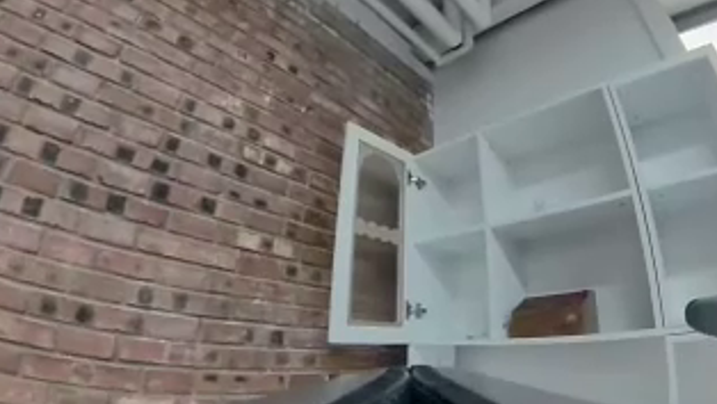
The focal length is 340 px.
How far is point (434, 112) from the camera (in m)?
1.729
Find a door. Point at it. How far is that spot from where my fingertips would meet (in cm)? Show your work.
Where the fingertips would meet: pixel (432, 364), depth ≈ 11.0 cm
Door: pixel (373, 238), depth ≈ 99.7 cm
Forward = object depth − fingertip depth = 99.7 − 11.0 = 88.7 cm
Right of the fingertips ≈ -11.2 cm
Down from the fingertips ≈ 4.2 cm
Total distance = √(forward² + right² + down²) = √(88.7² + (-11.2)² + 4.2²) = 89.5 cm
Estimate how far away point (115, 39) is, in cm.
62.5
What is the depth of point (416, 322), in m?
1.041
